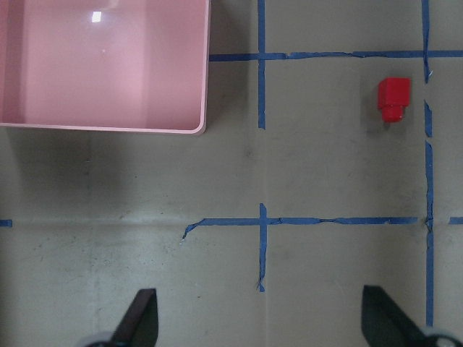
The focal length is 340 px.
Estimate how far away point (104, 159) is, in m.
0.494
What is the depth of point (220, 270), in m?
0.490
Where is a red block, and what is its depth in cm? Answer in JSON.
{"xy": [394, 88], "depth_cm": 45.1}
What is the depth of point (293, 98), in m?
0.486
